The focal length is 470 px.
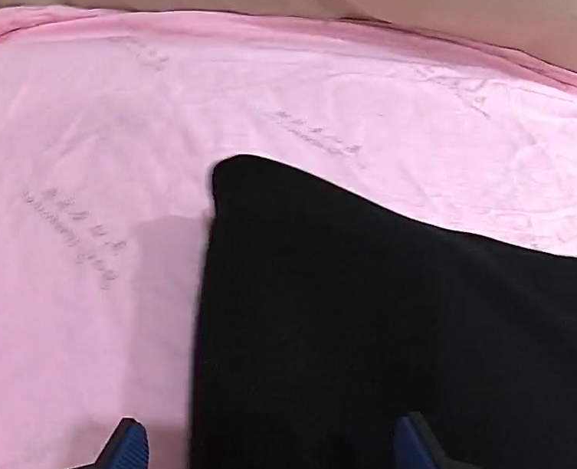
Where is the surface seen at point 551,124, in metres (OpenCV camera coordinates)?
(0.292, -0.132, 0.462)

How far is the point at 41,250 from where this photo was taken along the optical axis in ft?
0.80

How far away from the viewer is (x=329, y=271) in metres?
0.21

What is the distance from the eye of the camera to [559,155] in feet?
1.38

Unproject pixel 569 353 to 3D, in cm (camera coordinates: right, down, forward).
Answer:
(13.4, 5.1, 18.9)

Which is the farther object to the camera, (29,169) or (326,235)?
(29,169)

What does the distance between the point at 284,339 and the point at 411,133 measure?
273 mm

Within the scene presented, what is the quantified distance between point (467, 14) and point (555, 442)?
0.46 metres

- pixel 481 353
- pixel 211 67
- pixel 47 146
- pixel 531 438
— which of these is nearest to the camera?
pixel 531 438

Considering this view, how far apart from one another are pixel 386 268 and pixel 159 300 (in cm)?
11.3

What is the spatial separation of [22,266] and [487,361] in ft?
0.79

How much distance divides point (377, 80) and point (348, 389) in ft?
1.21

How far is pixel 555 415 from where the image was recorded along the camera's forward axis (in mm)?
167

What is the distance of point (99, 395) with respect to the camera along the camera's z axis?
187 millimetres

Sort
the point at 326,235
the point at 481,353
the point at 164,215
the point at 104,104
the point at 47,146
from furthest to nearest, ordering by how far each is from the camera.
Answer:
the point at 104,104 → the point at 47,146 → the point at 164,215 → the point at 326,235 → the point at 481,353

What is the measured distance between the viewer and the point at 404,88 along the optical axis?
1.497 ft

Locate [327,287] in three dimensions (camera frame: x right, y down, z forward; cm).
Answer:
(1.7, 2.3, 20.1)

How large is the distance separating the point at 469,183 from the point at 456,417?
23.6 cm

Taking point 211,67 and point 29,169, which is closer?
point 29,169

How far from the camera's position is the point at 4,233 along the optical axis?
0.823ft

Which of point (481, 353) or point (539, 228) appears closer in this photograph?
point (481, 353)

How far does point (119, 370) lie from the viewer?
19.9 centimetres

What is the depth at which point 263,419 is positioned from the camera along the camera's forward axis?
6.29 inches
